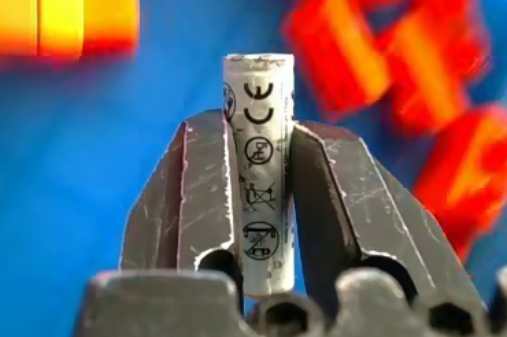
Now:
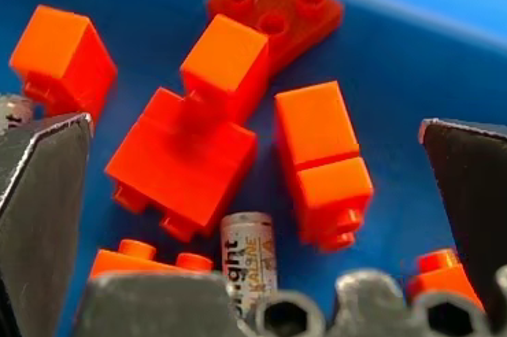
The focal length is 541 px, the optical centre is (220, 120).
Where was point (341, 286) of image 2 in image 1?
on the gripper
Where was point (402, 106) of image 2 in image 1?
out of view
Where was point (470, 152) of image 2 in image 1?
on the gripper
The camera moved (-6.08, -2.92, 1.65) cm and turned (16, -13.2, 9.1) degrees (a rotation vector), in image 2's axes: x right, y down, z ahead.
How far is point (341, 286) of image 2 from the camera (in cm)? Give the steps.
In image 1: it moves with the camera, so can't triangulate
Estimated depth ≈ 5.5 cm
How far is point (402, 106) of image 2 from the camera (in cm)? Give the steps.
In image 1: out of view, so can't triangulate
Estimated depth ≈ 15.9 cm
